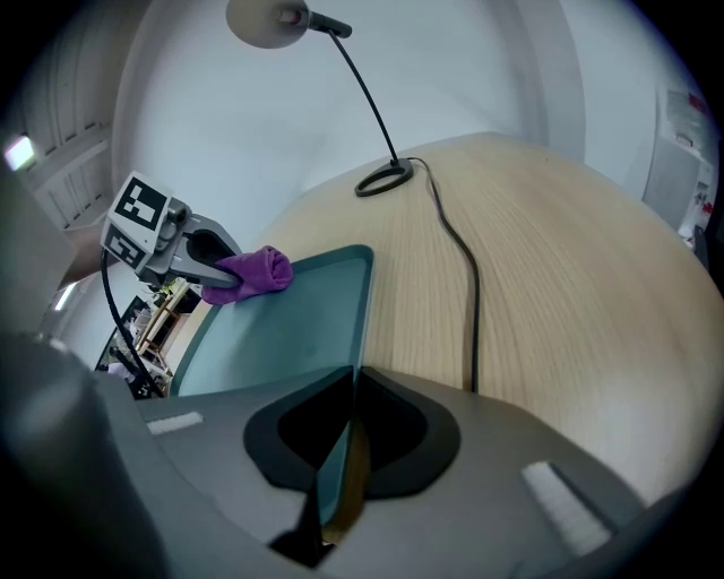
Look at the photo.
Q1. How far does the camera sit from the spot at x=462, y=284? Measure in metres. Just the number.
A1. 0.124

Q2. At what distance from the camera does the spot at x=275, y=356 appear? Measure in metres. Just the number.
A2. 0.150

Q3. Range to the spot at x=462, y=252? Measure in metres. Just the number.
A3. 0.146

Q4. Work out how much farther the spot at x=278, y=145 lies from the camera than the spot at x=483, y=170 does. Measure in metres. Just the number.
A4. 0.418

